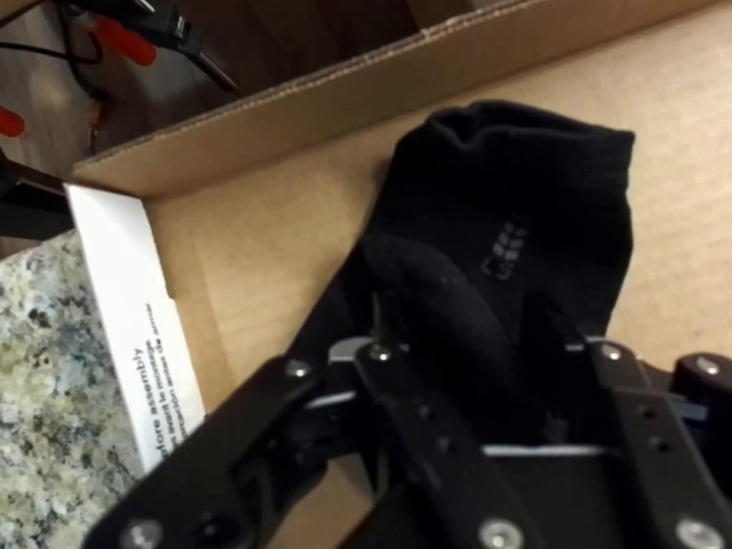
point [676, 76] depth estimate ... 18.3 centimeters
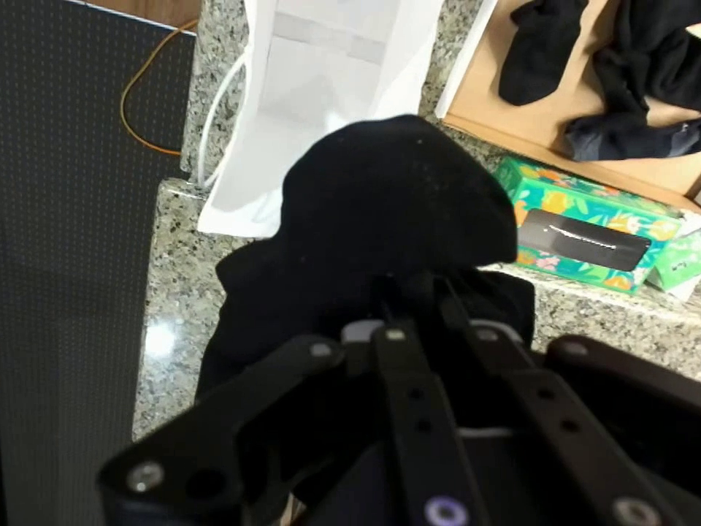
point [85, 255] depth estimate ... 176.8 centimeters
